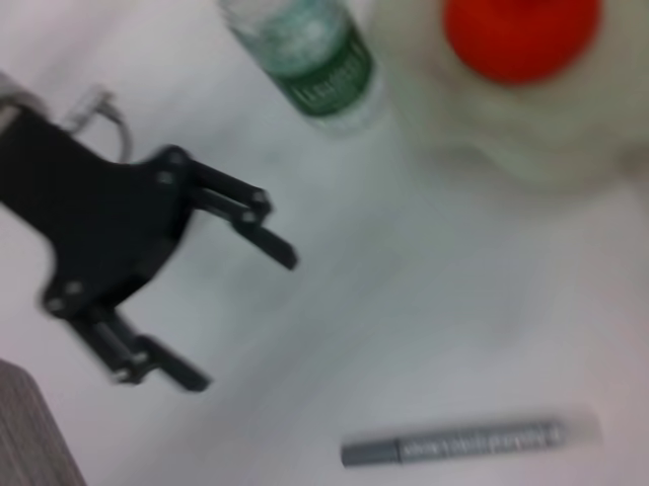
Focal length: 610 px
Query: The spot at (19, 175) — depth?
A) 5.3 in
B) 10.6 in
C) 41.4 in
D) 20.9 in
Result: B
Query: What's the range from the camera to the spot at (428, 18)?
A) 14.7 in
B) 8.8 in
Result: A
Query: Using depth, how far is the spot at (366, 66) from the spot at (328, 218)?
A) 0.5 in
B) 1.0 in
C) 3.7 in
D) 1.9 in
Result: C
Query: What's the camera's distance to the spot at (366, 66)?
A) 3.5 in
B) 14.5 in
C) 7.1 in
D) 1.7 in
Result: B
Query: Estimate the distance from the camera to the spot at (360, 386).
A) 9.7 in
B) 5.0 in
C) 6.9 in
D) 13.6 in
Result: D
Query: How far back from the lens is the spot at (303, 398)?
A) 14.1 in
B) 23.3 in
Result: A
Query: Estimate the true distance between the spot at (344, 228) and the spot at (303, 398).
A) 8.4 in
B) 4.1 in
C) 16.9 in
Result: B
Query: Judging from the image, how far is the spot at (428, 18) from the spot at (360, 386)?
A) 4.6 in
B) 16.5 in
C) 2.5 in
D) 8.8 in
Result: D
